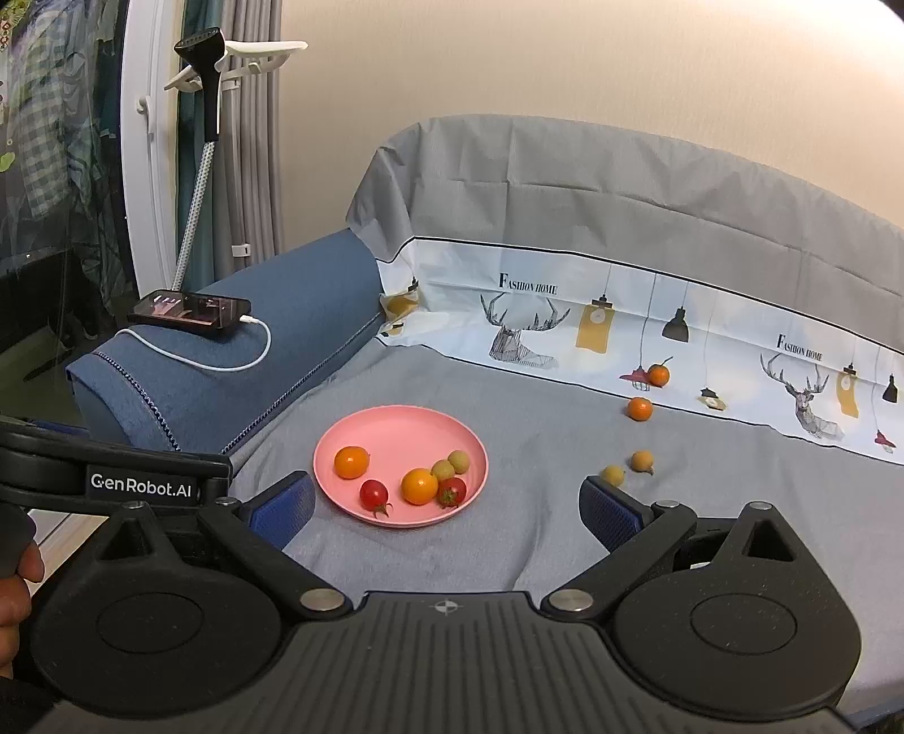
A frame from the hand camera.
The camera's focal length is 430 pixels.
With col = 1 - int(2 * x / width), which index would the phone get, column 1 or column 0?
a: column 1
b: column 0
a
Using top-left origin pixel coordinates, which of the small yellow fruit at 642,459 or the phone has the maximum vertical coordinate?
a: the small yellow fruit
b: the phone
a
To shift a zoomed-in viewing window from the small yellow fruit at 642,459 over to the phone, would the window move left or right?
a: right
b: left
b
